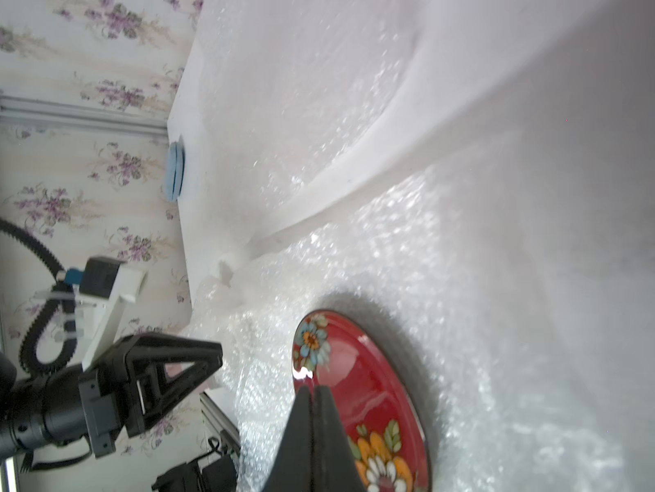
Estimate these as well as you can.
* **measured depth of point 544,414 (millimetres):** 143
* **point 416,445 depth (millimetres):** 185
* **point 129,455 behind the dark red dinner plate located at 366,396 (depth) (millimetres):** 435
* **the dark red dinner plate located at 366,396 → point 498,446 length (millimetres):** 89
* **lens-to-point 347,333 distance (millimetres):** 222
